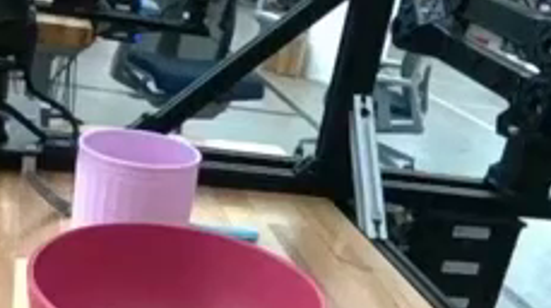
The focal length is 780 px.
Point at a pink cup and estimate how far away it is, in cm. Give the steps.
Pixel: (147, 188)
Edges: (75, 176), (196, 176)
Size in the image = 196 - 75 = 121 px
Actual size ≈ 8.5 cm
Distance from the camera = focal length · actual size / size in the image = 780 · 8.5 / 121 = 54.8 cm
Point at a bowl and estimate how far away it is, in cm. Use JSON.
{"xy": [140, 287], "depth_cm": 45.5}
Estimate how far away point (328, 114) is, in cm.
80.3
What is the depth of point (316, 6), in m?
0.76
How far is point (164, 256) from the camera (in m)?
0.46
